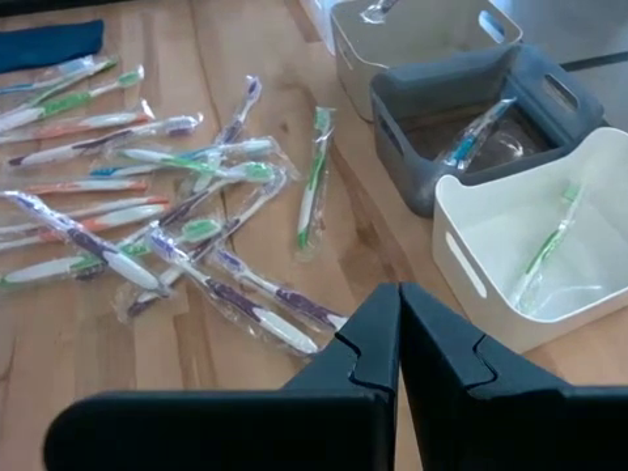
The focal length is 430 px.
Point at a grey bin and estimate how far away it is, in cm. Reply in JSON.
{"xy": [429, 97], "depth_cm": 45.4}
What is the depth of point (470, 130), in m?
0.471
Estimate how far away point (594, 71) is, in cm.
202.1
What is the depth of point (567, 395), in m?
0.037
